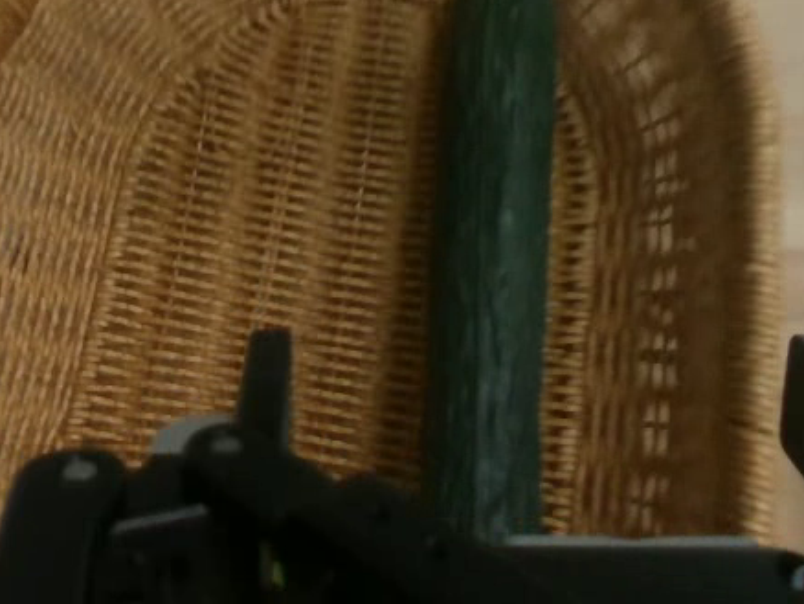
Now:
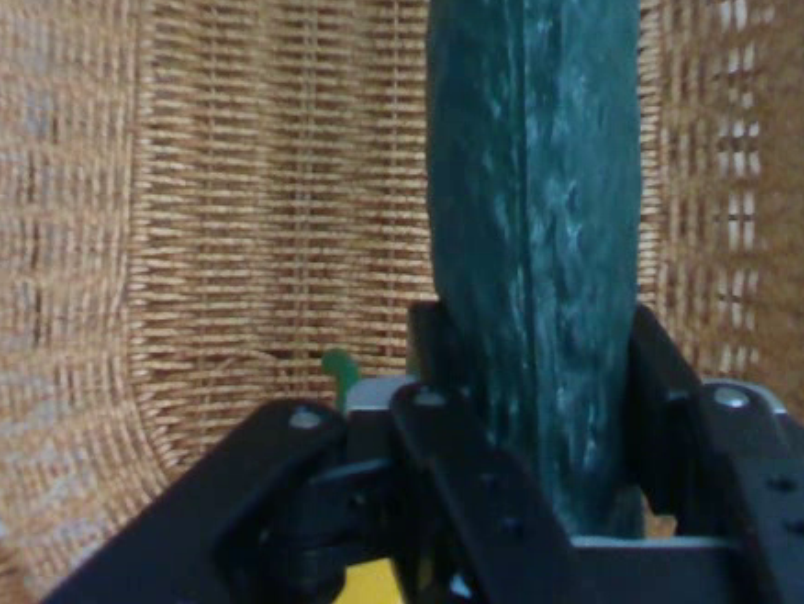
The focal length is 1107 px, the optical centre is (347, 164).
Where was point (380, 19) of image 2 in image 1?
[345, 200]
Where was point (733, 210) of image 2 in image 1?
[649, 417]
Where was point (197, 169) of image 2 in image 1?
[154, 315]
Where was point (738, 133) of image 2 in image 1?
[658, 345]
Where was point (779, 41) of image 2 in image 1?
[697, 267]
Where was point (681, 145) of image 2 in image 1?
[607, 351]
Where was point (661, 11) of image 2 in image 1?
[597, 228]
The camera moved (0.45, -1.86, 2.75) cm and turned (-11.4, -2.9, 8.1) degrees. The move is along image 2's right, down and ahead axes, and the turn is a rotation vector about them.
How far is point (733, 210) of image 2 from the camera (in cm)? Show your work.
In image 1: (649, 417)
Lens distortion: small
Without the rotation = (649, 417) rotated by (11.4, 2.9, -8.1) degrees = (720, 147)
Parallax in y = 147 - 210 = -63 px
Pixels from centre = 147 - 164 = -17 px
Depth = (focal length * move down - pixels from centre * move ahead) / parallax = (1107 * (-1.86) - (-17) * 2.75) / (-63) = (-2059.02 - (-46.75)) / (-63) = -2012.27 / (-63) = 31.9 cm
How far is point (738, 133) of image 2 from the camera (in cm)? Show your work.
In image 1: (658, 345)
Lens distortion: small
Without the rotation = (658, 345) rotated by (11.4, 2.9, -8.1) degrees = (723, 75)
Parallax in y = 75 - 133 = -58 px
Pixels from centre = 75 - 164 = -89 px
Depth = (focal length * move down - pixels from centre * move ahead) / parallax = (1107 * (-1.86) - (-89) * 2.75) / (-58) = (-2059.02 - (-244.75)) / (-58) = -1814.27 / (-58) = 31.3 cm
